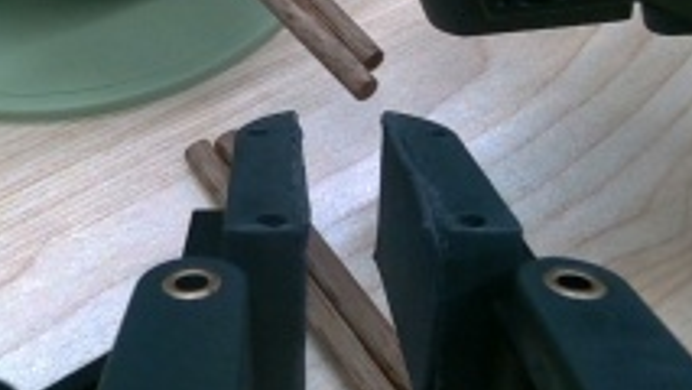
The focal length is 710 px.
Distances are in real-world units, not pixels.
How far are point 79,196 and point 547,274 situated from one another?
0.122 metres

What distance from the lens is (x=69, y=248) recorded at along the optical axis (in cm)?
15.4

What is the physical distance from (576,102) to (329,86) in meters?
0.065

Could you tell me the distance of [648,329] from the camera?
0.066 metres

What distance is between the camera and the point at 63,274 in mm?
151

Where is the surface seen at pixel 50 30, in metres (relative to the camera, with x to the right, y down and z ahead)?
(-0.081, -0.045, 0.184)

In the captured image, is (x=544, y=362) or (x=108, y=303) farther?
(x=108, y=303)

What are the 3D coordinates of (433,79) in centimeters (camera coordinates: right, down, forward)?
(2.3, -3.1, 19.1)

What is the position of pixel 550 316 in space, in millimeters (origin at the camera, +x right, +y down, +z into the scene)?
(18, 11, 67)

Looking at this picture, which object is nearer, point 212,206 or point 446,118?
point 212,206

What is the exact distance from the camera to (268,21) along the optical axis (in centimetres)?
19.4

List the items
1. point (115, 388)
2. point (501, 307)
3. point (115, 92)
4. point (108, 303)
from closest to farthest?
point (115, 388) → point (501, 307) → point (108, 303) → point (115, 92)

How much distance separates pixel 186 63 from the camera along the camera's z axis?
18.2 cm

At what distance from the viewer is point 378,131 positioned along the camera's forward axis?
7.07 inches

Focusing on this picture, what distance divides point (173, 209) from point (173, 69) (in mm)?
41

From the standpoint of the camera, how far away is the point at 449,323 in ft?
0.257

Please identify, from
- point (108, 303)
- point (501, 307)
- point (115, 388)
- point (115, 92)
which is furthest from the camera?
point (115, 92)

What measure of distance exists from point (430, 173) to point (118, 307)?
89mm

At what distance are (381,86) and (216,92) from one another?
0.044 m

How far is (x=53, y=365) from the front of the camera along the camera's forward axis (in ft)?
0.458

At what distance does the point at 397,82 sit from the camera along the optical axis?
0.189 m

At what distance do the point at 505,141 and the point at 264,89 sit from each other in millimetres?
63
